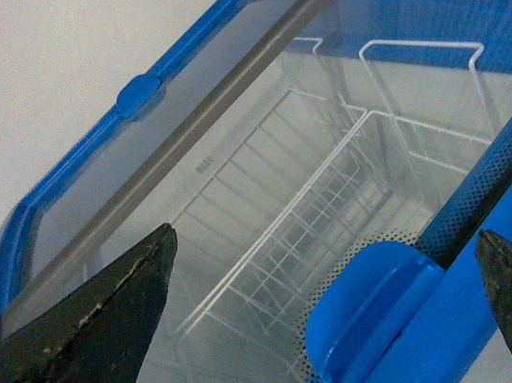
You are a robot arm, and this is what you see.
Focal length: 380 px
To grasp the handle at [367, 308], the jaws have to slide right.
The gripper's vertical error to the handle at [367, 308], expressed in its own frame, is 71 millimeters down.
The photo places the handle at [367, 308] at a depth of 168 millimeters.
